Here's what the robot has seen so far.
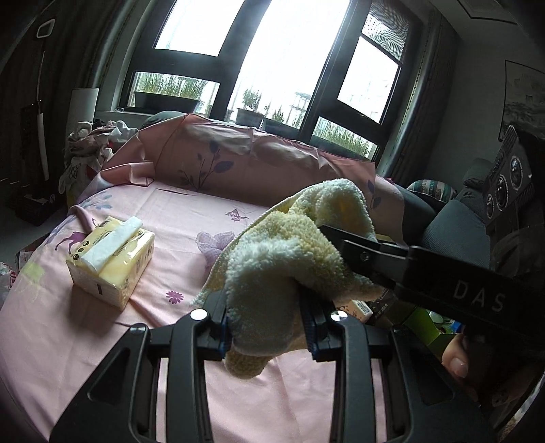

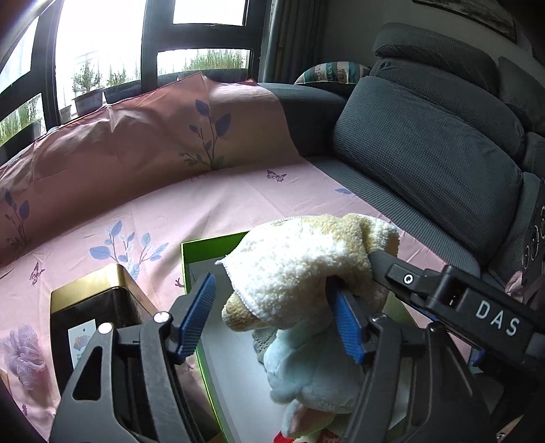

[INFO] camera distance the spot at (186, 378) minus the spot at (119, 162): -19.5 centimetres
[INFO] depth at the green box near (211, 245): 23.1 centimetres
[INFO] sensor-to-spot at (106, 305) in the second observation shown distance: 10.0 centimetres
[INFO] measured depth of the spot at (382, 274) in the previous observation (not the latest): 7.5 centimetres
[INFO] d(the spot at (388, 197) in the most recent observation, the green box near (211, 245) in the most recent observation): 49.2 centimetres
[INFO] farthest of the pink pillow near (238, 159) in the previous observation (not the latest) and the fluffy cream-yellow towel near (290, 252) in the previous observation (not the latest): The pink pillow
